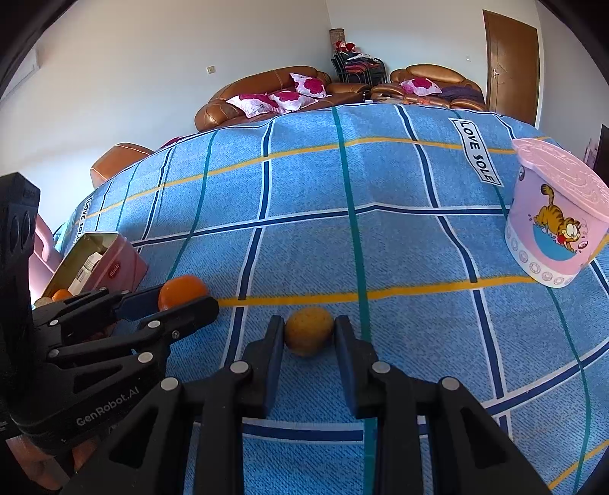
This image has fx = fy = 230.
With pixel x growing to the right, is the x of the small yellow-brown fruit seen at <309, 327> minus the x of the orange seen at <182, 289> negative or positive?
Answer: positive
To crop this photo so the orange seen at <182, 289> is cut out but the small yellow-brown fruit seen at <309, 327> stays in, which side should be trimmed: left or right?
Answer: left
